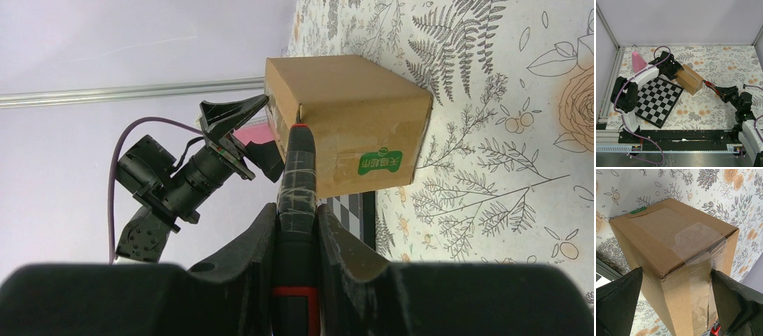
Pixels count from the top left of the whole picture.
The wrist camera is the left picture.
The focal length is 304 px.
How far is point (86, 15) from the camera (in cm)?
64.5
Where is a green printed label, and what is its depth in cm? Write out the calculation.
Pixel: (380, 162)
Endpoints: (358, 162), (402, 158)
Span in pixels = sqrt((402 - 358)**2 + (162 - 158)**2) = 44 px
Physical span ~ 4.3 cm
Distance = focal length * physical span / span in pixels = 304 * 4.3 / 44 = 29.7 cm
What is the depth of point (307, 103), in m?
0.235
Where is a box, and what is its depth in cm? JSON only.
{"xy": [346, 120], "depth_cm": 24.8}
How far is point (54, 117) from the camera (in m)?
0.894
